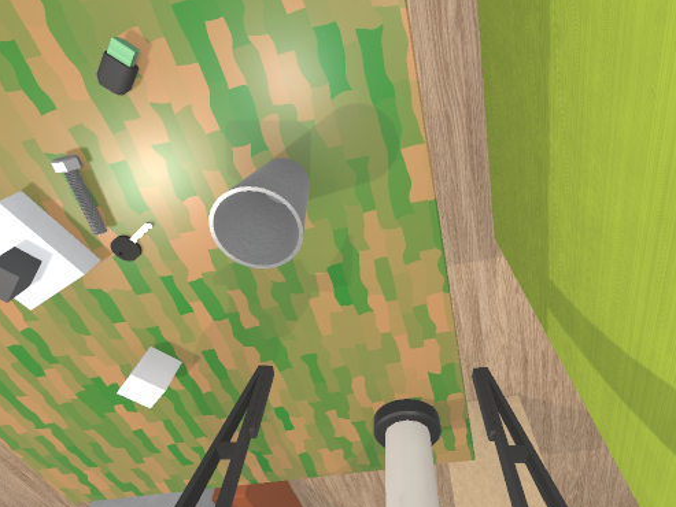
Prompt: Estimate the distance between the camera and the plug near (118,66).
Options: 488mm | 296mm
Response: 296mm

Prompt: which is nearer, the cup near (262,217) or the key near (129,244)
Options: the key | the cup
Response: the cup

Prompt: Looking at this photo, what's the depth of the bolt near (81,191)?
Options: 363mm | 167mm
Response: 363mm

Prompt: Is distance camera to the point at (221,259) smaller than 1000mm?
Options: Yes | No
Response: Yes

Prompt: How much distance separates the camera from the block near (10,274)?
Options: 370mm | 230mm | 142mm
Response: 370mm

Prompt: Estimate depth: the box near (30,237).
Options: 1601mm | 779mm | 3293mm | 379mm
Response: 379mm

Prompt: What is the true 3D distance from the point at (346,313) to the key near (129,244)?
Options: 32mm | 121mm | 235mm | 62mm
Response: 235mm

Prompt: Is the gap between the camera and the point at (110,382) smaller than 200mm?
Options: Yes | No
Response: No

